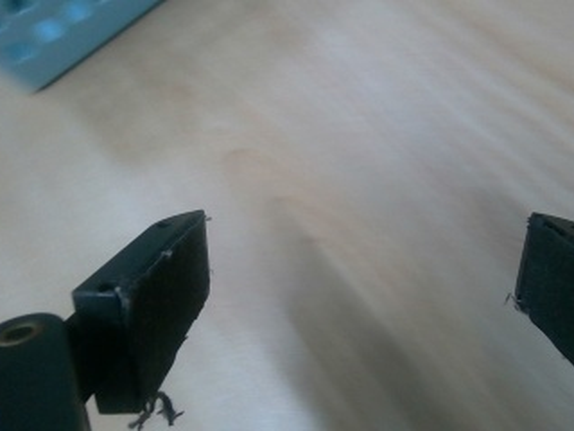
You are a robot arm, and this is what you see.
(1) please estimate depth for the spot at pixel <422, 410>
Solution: Around 11.9 cm.
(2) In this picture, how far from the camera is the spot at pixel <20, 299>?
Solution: Around 16.7 cm.
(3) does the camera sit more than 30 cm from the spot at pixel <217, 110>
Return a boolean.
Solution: False
